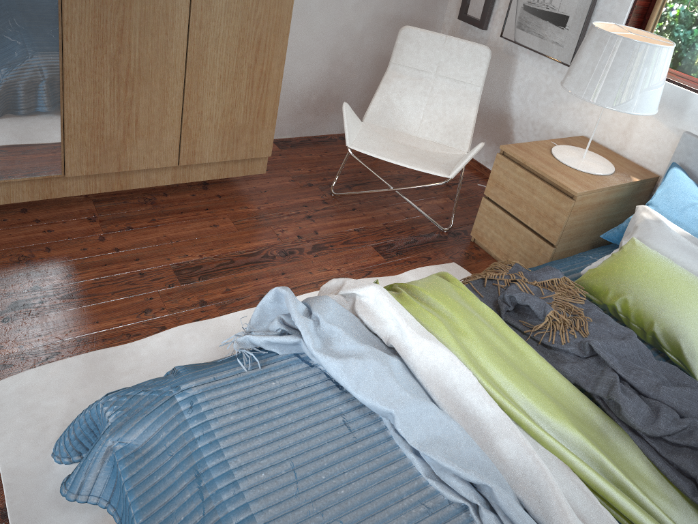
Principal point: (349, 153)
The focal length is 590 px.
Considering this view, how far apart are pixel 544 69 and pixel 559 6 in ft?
1.09

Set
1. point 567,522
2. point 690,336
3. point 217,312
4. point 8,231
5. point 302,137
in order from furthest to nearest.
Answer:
point 302,137, point 8,231, point 217,312, point 690,336, point 567,522

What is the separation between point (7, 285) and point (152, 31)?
1018mm

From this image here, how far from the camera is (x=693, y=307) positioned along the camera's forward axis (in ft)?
6.07

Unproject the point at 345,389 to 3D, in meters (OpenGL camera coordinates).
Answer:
(-0.01, -0.60, -1.51)

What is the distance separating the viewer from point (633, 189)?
102 inches

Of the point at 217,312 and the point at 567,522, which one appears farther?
the point at 217,312

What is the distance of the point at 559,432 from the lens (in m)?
1.43

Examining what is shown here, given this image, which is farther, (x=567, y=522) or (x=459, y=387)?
(x=459, y=387)

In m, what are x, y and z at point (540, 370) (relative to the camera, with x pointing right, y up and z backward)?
(0.52, -0.58, -1.61)

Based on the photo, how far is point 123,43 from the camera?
7.12 ft

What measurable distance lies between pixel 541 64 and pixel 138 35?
2062mm

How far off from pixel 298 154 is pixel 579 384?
2.07 metres

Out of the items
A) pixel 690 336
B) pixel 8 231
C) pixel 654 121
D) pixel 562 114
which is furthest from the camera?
pixel 562 114

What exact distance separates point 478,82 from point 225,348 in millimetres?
1907

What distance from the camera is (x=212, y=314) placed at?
2.09m

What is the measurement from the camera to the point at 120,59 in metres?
2.19

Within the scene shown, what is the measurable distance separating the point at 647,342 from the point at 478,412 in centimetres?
77

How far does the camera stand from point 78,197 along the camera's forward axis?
8.45 feet

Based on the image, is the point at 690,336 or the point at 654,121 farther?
the point at 654,121

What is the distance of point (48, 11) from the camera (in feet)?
6.57

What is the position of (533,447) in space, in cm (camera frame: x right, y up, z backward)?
(43, -69, -139)

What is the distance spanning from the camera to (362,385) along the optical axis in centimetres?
145
